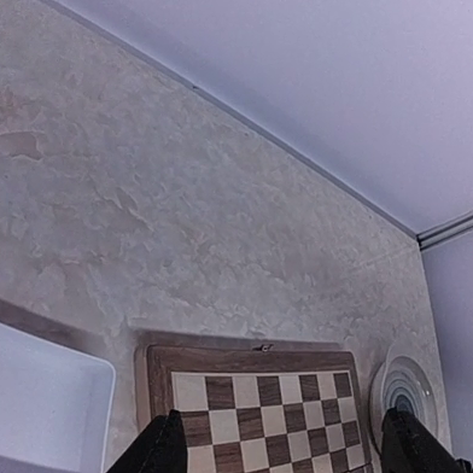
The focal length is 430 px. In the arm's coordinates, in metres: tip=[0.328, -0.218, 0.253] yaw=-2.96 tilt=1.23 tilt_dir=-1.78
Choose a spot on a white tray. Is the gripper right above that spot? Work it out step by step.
White tray: at (4, 408)
Spot straight below the gripper: (23, 439)
Gap right in the picture ≈ -0.018 m
Gap up in the picture ≈ 0.019 m
Picture right, in the arm's axes = (cos(yaw), sin(yaw)) = (cos(-2.96), sin(-2.96)) = (-0.984, -0.181)
Picture up, in the arm's axes = (-sin(yaw), cos(yaw)) = (0.181, -0.984)
Move = gap right * picture right + gap up * picture up = -0.018 * (-0.984, -0.181) + 0.019 * (0.181, -0.984) = (0.021, -0.015) m
New position = tip + move = (0.328, -0.218) + (0.021, -0.015) = (0.349, -0.233) m
Distance to move = sqrt(0.021^2 + (-0.015)^2) = 0.026 m
Lined up (within 0.02 m)? 0.026 >= 0.02, so no
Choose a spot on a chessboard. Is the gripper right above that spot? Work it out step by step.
Chessboard: at (274, 433)
Spot straight below the gripper: (23, 439)
Gap right in the picture ≈ 0.222 m
Gap up in the picture ≈ 0.035 m
Picture right, in the arm's axes = (cos(yaw), sin(yaw)) = (cos(-2.96), sin(-2.96)) = (-0.984, -0.181)
Picture up, in the arm's axes = (-sin(yaw), cos(yaw)) = (0.181, -0.984)
Move = gap right * picture right + gap up * picture up = 0.222 * (-0.984, -0.181) + 0.035 * (0.181, -0.984) = (-0.212, -0.075) m
New position = tip + move = (0.328, -0.218) + (-0.212, -0.075) = (0.116, -0.293) m
Distance to move = sqrt((-0.212)^2 + (-0.075)^2) = 0.225 m
Lined up (within 0.02 m)? 0.225 >= 0.02, so no
